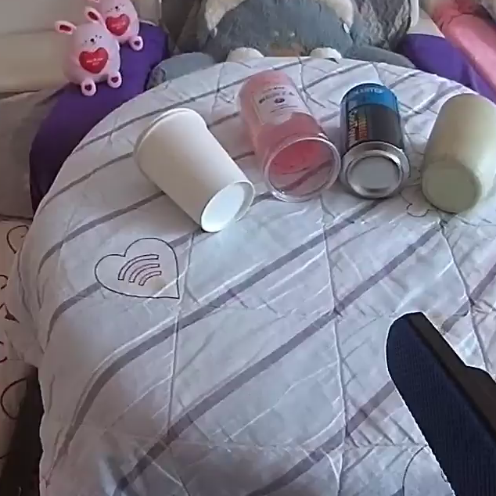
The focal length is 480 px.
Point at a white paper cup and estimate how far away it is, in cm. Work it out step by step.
Position in the image: (179, 152)
Edge pixels: (154, 120), (230, 223)
Size in pixels = sqrt((230 - 154)^2 + (223 - 120)^2) = 128 px
Physical size: about 10.6 cm
Distance from the camera = focal length * physical size / size in pixels = 480 * 10.6 / 128 = 39.8 cm
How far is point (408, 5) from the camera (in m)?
1.109
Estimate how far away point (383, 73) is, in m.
0.604
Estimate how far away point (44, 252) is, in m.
0.395
